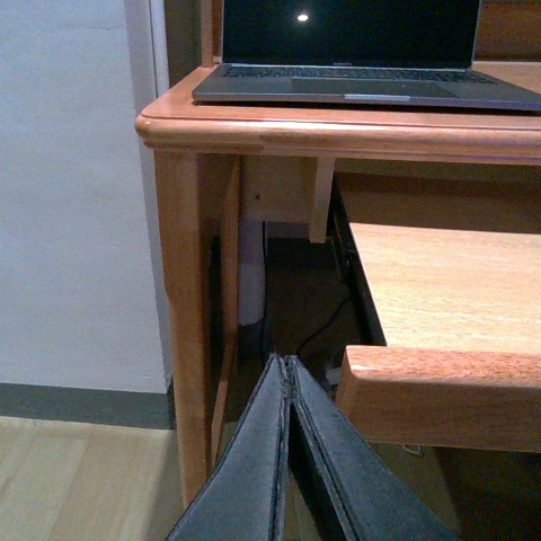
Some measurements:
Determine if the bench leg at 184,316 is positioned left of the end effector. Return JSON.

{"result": true}

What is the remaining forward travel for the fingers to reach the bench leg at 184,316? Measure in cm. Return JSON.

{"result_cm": 28.6}

